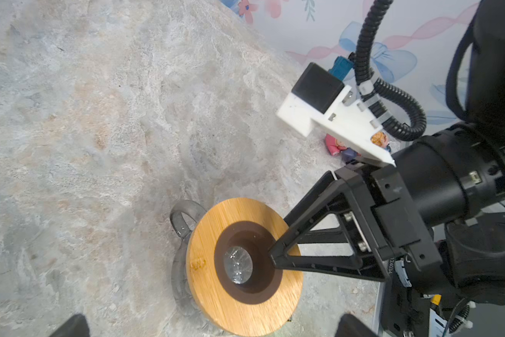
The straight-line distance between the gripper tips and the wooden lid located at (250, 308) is 0.111 meters.
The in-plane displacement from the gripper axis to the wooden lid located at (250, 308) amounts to 0.028 meters right and 0.080 meters down.
